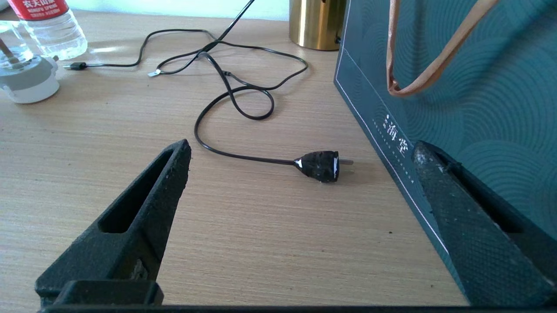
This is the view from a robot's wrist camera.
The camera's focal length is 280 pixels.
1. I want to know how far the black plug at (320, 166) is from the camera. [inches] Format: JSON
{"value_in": 11.1}
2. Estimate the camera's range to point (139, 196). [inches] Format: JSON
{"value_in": 3.3}
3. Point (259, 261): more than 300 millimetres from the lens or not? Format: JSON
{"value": false}
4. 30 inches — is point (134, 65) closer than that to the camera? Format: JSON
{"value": true}
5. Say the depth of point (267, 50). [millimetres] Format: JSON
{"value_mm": 477}
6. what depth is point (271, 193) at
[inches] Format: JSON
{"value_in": 10.9}
